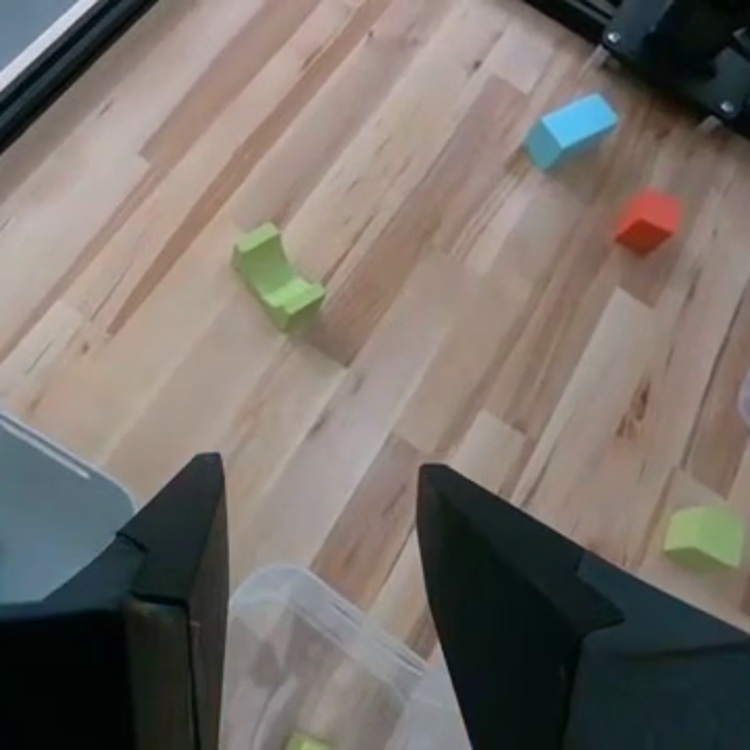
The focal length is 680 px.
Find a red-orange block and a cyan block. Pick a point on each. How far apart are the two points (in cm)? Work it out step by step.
Red-orange block: at (651, 217), depth ≈ 48.6 cm
Cyan block: at (576, 126), depth ≈ 50.3 cm
Offset across the image ≈ 8.7 cm
Depth offset = 50.3 - 48.6 = 1.7 cm
Total distance = √(offset across the image² + depth offset²) = √(8.7² + 1.7²) = 8.9 cm
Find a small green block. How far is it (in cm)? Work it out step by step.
Position in the image: (705, 530)
Opposite edges: (704, 507), (704, 569)
Apparent span = 569 - 507 = 62 px
Physical span ≈ 4.0 cm
Distance from the camera = focal length × physical span / apparent span = 680 × 4.0 / 62 = 43.9 cm
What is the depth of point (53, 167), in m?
0.456
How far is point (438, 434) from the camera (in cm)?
44.1
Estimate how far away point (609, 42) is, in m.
0.546
